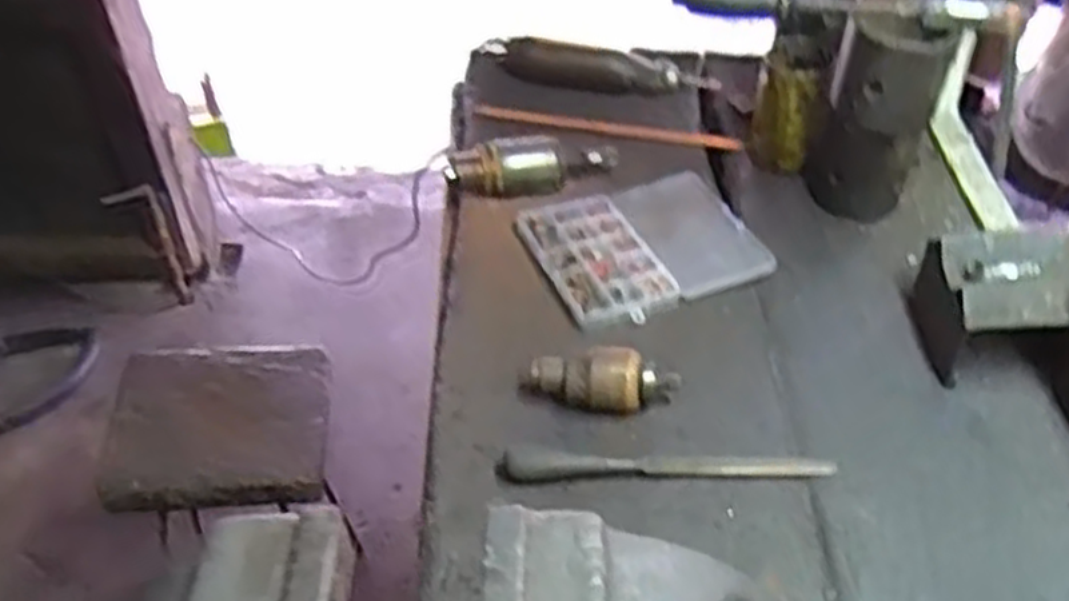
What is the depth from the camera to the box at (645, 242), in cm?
94.7
